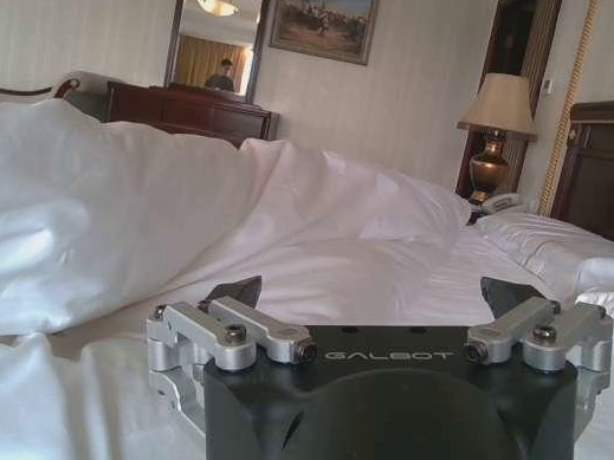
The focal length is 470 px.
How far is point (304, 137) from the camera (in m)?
3.776
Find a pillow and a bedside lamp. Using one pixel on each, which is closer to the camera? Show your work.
Pillow: at (94, 211), depth ~ 32.0 cm
Bedside lamp: at (499, 110), depth ~ 243.1 cm
Compare the depths: 32.0 < 243.1
Closer to the camera: pillow
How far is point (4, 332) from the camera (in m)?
0.316
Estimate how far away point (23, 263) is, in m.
0.301
